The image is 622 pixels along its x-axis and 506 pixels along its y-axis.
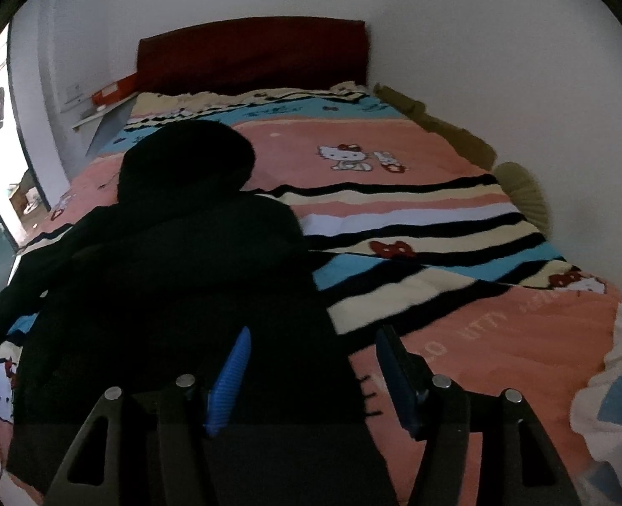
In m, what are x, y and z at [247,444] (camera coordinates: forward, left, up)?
(0.169, 0.054, -0.158)

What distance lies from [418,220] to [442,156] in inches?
15.59

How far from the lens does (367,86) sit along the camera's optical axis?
143.5 centimetres

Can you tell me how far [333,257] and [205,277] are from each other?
19.0 cm

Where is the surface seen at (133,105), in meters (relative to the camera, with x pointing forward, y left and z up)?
(1.168, 1.124, 0.951)

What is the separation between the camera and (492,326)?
0.298 m

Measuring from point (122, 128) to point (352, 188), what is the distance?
136.6 cm

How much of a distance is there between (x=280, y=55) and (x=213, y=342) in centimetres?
160.1

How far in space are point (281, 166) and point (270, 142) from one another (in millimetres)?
187

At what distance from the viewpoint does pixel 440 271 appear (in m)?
0.339

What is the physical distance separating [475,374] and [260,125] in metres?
1.022

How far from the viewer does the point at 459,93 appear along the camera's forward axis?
2.340 feet

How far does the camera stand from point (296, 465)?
0.155m

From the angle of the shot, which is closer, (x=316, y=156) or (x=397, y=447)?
(x=397, y=447)

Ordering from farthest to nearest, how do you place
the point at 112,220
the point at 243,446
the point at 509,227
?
the point at 509,227 > the point at 112,220 > the point at 243,446

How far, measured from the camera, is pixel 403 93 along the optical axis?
1079 millimetres

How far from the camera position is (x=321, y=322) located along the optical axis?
11.49 inches

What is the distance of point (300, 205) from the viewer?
0.534 metres

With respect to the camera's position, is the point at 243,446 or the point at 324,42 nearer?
the point at 243,446

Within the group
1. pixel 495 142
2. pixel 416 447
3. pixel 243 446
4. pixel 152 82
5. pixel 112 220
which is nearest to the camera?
pixel 243 446

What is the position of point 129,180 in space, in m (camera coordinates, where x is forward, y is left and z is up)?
(0.445, 0.392, 0.160)

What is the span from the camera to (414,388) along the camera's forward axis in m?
0.070
